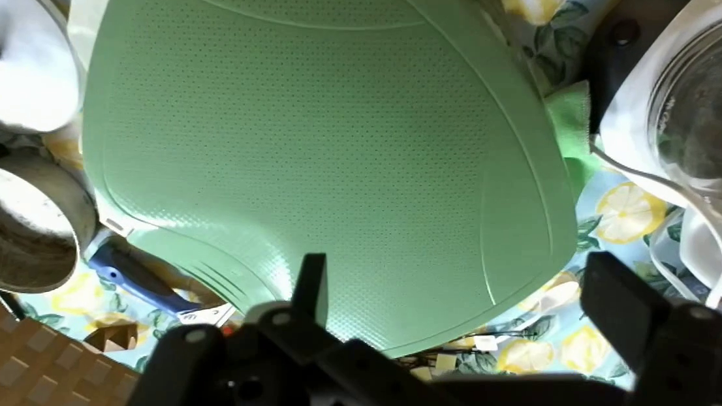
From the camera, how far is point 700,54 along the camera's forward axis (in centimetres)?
36.1

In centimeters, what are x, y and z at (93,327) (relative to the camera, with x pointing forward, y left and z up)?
(62.3, 34.5, -16.1)

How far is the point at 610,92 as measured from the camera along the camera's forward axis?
1.282ft

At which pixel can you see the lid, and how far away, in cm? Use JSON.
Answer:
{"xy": [30, 82], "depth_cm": 44.6}

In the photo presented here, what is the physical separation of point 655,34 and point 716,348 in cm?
35.1

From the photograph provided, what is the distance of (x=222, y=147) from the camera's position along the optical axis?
0.805 feet

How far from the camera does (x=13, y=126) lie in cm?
46.2

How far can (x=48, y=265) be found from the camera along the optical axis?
1.772ft

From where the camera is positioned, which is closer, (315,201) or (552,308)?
(315,201)

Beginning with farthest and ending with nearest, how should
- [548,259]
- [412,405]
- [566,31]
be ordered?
[566,31]
[548,259]
[412,405]

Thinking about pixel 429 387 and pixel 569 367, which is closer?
pixel 429 387

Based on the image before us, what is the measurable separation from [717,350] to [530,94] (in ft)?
0.568

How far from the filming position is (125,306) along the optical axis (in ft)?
1.971

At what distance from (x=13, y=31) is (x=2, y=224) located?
8.90 inches

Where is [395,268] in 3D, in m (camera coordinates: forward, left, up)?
(0.270, -0.019, -0.037)

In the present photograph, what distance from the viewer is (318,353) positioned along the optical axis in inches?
3.81

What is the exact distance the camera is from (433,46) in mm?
220

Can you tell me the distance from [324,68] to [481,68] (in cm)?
7.5
